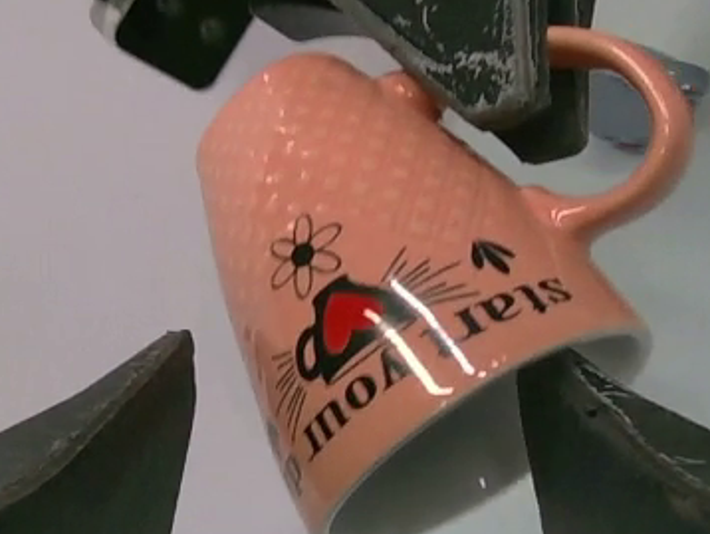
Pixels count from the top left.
Prompt: distance from camera to the spot at x=171, y=92, in cm? Answer in JSON.
Response: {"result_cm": 61.5}

Prompt: Need depth of the spot at x=425, y=52 from the camera. [cm] Answer in JSON.
Response: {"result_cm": 14.7}

Prompt: Give me the range from the camera to the spot at x=242, y=274. [cm] Answer in JSON.
Response: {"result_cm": 14.5}

Prompt: What's the distance to the spot at x=336, y=72 from the camera position, in cm? Answer in JSON.
Response: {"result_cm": 15.7}

Prompt: Give me the range from the camera to the spot at x=258, y=336. [cm] Answer in JSON.
Response: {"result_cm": 13.9}

Prompt: How far does the camera sit from the spot at x=177, y=425, in cm? Answer in JSON.
Response: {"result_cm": 13.7}

Prompt: The spot at x=453, y=102 — depth, in cm? Answer in JSON.
Response: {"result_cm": 14.2}

